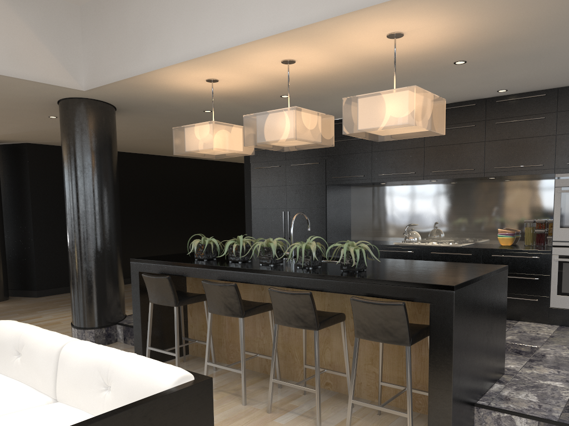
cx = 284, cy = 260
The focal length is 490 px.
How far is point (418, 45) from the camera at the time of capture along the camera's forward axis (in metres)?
3.71

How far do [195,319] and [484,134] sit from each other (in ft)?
12.5

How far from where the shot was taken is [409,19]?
319 cm

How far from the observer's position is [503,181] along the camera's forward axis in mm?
6129

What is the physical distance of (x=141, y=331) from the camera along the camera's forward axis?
185 inches

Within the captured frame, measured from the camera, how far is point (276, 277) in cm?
360

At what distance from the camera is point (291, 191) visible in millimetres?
7312

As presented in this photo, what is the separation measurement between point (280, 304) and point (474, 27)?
2.33 m

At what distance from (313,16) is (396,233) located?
14.1ft

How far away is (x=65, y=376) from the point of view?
2.64m

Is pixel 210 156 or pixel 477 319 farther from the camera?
pixel 210 156

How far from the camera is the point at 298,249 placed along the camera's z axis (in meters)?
3.70

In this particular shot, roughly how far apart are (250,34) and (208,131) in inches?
39.7

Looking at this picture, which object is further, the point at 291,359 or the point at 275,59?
the point at 291,359

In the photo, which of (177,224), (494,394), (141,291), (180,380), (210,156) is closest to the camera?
(180,380)

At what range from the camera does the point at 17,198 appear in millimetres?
8703

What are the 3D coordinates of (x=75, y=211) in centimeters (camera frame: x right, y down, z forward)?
(-229, -54, 537)

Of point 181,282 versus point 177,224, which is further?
point 177,224

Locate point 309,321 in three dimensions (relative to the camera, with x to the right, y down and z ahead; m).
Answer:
(0.17, 0.43, 3.39)

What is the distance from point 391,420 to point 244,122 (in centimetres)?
259

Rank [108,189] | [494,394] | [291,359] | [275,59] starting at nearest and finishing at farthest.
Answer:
[494,394]
[275,59]
[291,359]
[108,189]

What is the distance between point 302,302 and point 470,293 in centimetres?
108

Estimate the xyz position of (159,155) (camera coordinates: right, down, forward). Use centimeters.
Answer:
(-273, -230, 1073)
